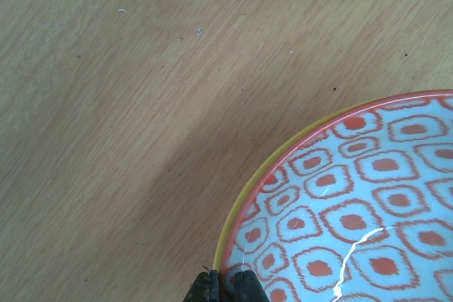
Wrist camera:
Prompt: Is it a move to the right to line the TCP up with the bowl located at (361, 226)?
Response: Yes

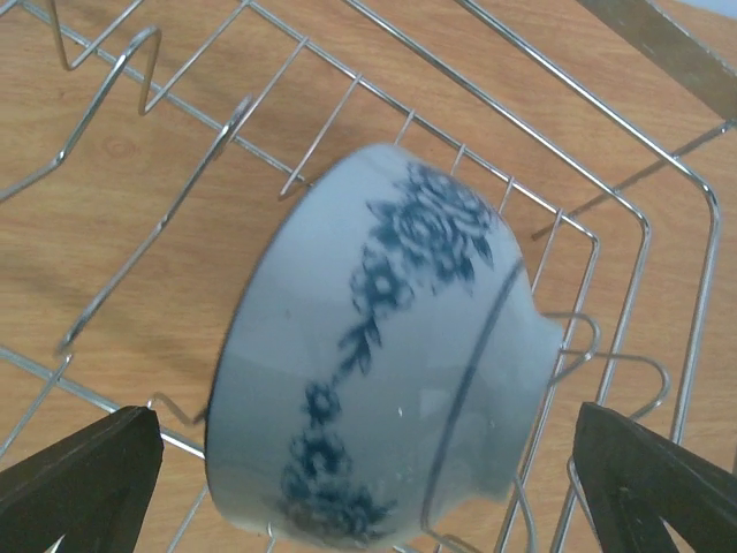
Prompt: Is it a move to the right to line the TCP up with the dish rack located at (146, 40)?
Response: No

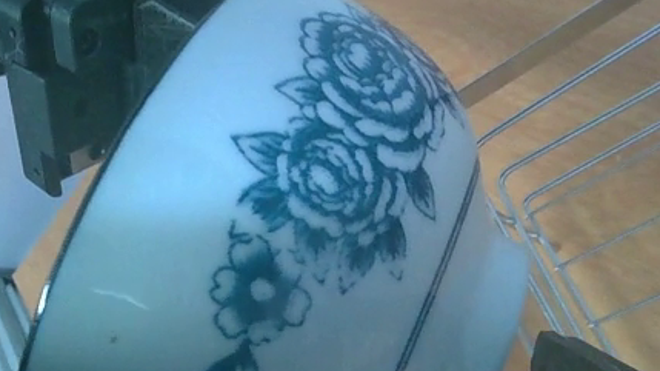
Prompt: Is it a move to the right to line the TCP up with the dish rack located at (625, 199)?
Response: Yes

